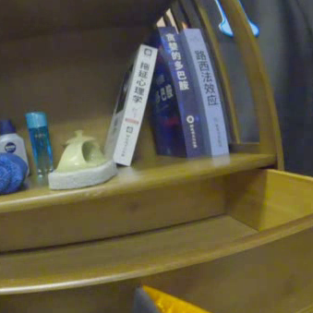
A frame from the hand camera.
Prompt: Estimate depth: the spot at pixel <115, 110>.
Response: The depth is 648 mm.

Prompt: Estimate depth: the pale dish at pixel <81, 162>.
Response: The depth is 351 mm.

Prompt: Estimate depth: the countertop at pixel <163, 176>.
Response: The depth is 374 mm.

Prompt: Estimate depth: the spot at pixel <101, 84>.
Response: The depth is 690 mm.

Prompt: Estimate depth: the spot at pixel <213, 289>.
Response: The depth is 167 mm.

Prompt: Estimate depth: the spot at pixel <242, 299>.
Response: The depth is 176 mm.

